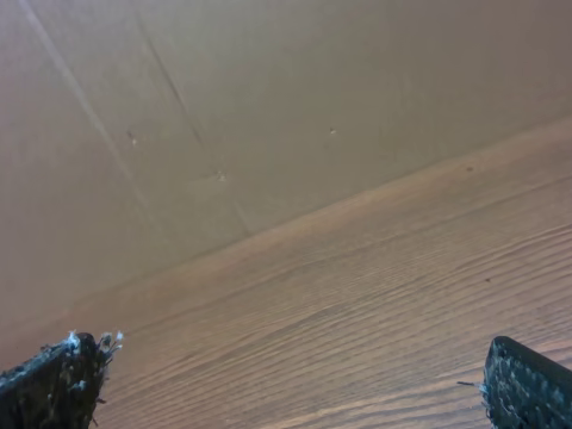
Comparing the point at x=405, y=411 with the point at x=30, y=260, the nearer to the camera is the point at x=405, y=411.
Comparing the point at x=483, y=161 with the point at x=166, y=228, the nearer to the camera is the point at x=483, y=161.
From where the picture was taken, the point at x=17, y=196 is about 0.661 m away.
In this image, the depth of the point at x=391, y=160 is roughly 0.601 m.
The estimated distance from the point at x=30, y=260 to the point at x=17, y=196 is 0.124 m.
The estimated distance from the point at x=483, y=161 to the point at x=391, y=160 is 0.131 m.
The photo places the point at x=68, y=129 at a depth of 0.613 m.
